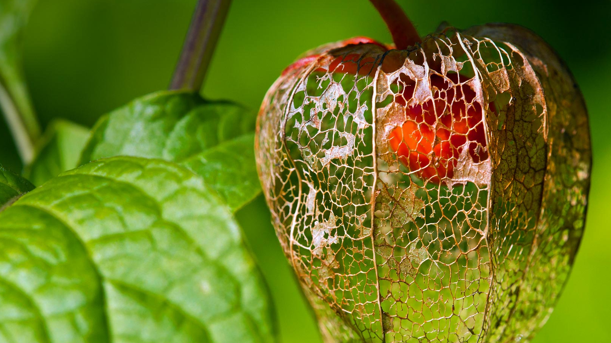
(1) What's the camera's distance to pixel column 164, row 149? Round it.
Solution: 4 inches
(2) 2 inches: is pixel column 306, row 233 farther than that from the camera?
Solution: yes
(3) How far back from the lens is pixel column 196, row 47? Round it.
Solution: 4 inches
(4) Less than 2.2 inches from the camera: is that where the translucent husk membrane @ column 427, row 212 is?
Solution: no
